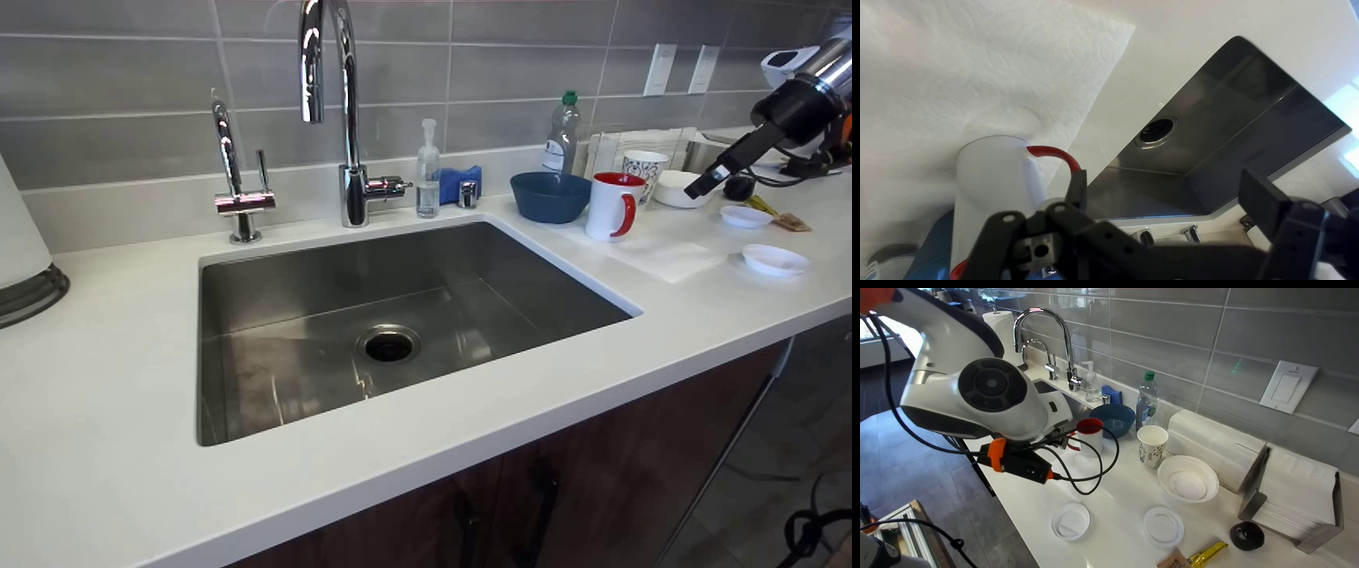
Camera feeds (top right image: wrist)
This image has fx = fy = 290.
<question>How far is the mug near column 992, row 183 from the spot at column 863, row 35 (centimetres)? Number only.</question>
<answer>12.3</answer>
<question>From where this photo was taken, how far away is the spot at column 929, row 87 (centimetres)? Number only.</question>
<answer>20.4</answer>
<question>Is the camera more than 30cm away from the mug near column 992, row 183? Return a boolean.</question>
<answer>false</answer>
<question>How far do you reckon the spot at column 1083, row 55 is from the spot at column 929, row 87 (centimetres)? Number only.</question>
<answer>11.3</answer>
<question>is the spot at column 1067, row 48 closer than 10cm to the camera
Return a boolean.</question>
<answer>false</answer>
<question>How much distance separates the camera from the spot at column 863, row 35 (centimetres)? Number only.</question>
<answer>16.7</answer>
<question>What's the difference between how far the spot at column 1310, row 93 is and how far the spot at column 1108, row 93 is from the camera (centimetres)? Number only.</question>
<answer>14.3</answer>
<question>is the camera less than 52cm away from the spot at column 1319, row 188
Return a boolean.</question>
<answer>false</answer>
